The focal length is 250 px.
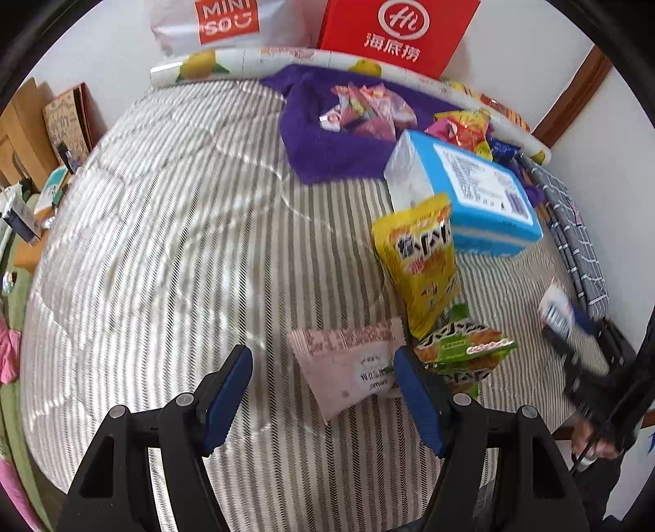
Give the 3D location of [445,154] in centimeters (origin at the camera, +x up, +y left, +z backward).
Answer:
(10.7, -10.1, -17.0)

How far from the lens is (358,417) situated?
0.453ft

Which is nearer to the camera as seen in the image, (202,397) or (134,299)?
(202,397)

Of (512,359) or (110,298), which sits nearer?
(110,298)

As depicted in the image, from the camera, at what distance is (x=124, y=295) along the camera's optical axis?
134 millimetres

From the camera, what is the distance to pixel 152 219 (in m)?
0.16

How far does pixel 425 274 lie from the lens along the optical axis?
0.472 feet

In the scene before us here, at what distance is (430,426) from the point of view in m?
0.07

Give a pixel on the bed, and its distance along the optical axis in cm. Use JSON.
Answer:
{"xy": [163, 245], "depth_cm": 15.5}

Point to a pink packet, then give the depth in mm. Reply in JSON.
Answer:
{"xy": [348, 360], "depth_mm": 129}

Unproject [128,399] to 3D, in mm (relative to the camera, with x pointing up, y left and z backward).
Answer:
(-73, 123, -110)

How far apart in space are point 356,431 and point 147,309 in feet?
0.51

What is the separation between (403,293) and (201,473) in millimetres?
152

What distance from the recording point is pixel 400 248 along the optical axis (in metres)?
0.16

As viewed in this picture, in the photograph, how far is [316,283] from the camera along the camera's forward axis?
6.60 inches

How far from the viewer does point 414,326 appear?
153 millimetres

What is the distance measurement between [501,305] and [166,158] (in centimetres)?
35.4

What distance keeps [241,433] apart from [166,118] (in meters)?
0.34

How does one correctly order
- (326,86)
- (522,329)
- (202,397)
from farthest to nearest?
(326,86), (522,329), (202,397)
